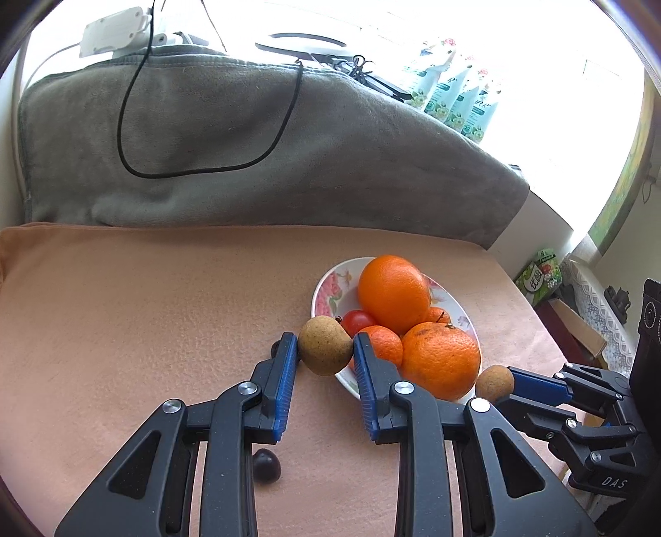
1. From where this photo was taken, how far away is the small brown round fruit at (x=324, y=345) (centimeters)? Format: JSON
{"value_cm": 11.2}
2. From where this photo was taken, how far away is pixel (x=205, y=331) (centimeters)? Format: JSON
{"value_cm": 18.6}
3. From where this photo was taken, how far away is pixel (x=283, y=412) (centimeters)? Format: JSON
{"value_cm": 7.4}
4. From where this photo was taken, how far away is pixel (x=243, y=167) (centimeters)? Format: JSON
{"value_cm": 19.5}
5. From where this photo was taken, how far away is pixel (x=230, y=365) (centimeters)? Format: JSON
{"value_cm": 17.4}
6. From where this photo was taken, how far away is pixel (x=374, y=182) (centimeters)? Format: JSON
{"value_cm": 28.2}
